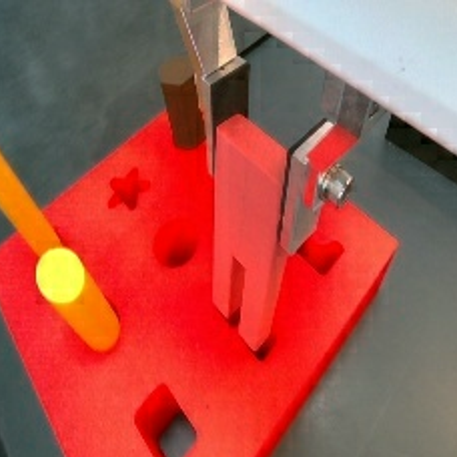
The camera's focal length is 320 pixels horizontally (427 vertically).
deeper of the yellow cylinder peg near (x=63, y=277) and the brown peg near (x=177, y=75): The brown peg.
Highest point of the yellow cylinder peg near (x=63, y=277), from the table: 10 centimetres.
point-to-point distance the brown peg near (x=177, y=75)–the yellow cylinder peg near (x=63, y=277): 15 centimetres.
